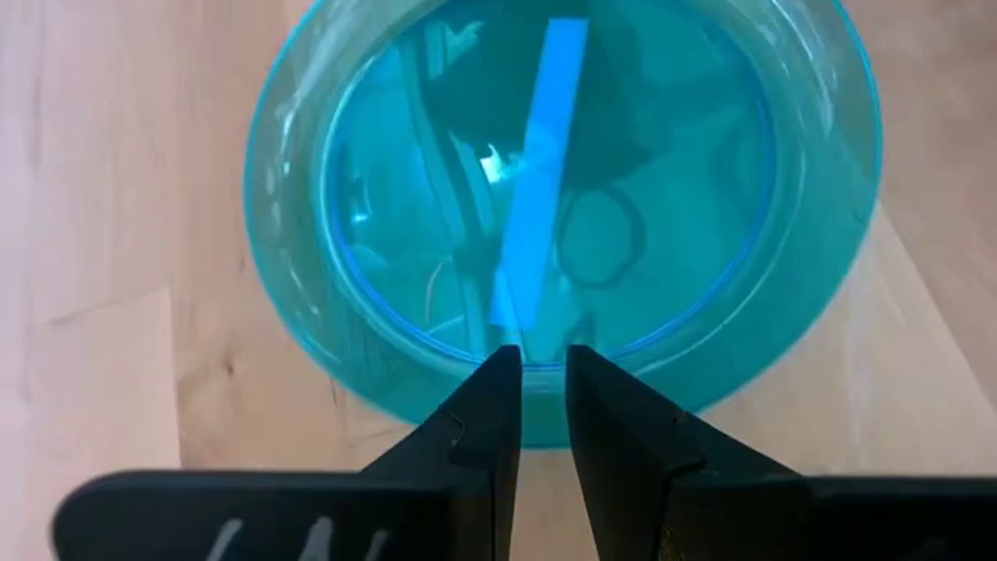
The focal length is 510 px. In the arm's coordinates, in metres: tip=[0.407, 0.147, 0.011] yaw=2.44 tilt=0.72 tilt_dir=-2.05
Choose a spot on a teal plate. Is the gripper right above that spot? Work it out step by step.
Teal plate: at (555, 173)
Going straight down, the gripper lands at: (554, 382)
Gap right in the picture ~ 0.002 m
Gap up in the picture ~ 0.054 m
Picture right, in the arm's axes = (cos(yaw), sin(yaw)) = (cos(2.44), sin(2.44)) = (-0.764, 0.645)
Picture up, in the arm's axes = (-sin(yaw), cos(yaw)) = (-0.645, -0.764)
Move = gap right * picture right + gap up * picture up = 0.002 * (-0.764, 0.645) + 0.054 * (-0.645, -0.764) = (-0.036, -0.040) m
Target = tip + move = (0.407, 0.147) + (-0.036, -0.040) = (0.371, 0.107) m
Length of the move = sqrt((-0.036)**2 + (-0.040)**2) = 0.054 m
Lined up (within 0.02 m)? 0.054 >= 0.02, so no
